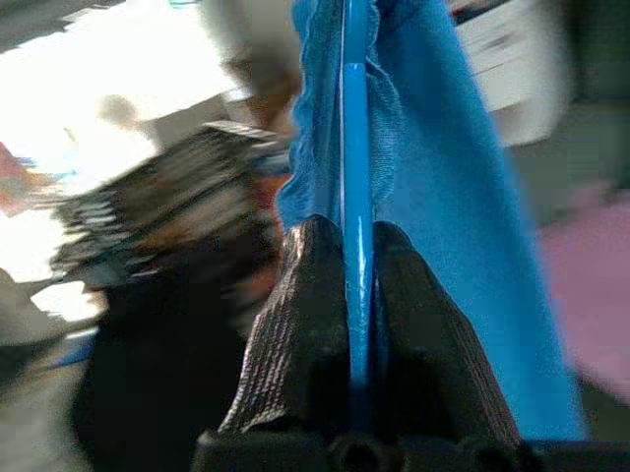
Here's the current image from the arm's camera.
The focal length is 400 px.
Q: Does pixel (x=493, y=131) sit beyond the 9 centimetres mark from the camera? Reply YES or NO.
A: YES
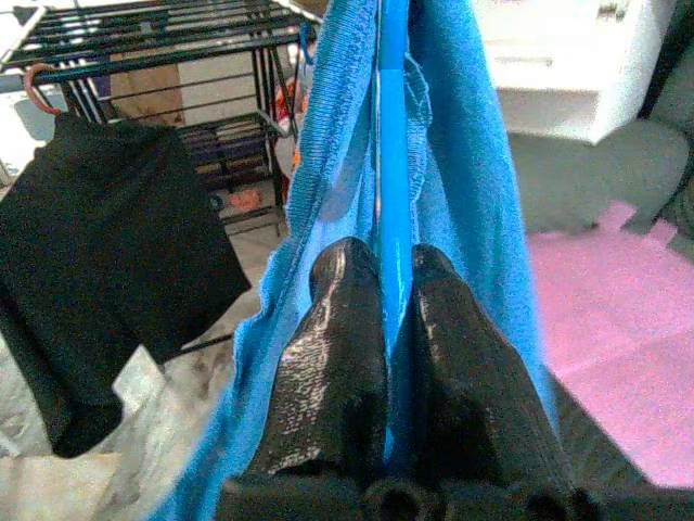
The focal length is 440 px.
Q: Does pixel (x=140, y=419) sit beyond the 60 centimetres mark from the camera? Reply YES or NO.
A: YES
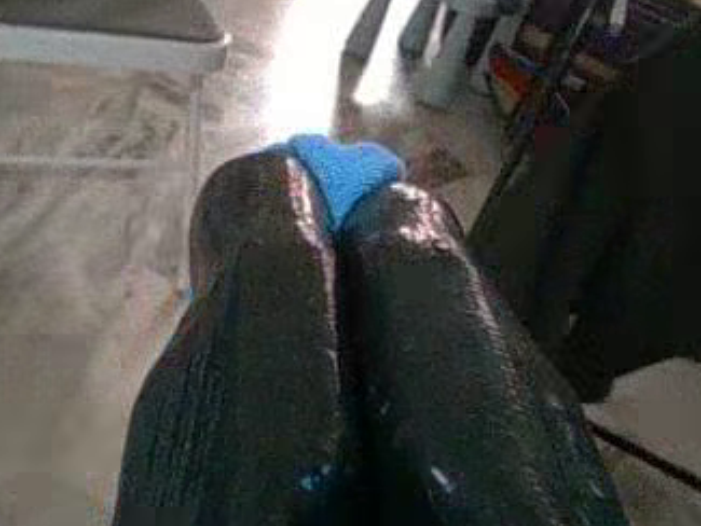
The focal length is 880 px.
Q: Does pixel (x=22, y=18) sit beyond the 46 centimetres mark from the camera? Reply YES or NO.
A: YES
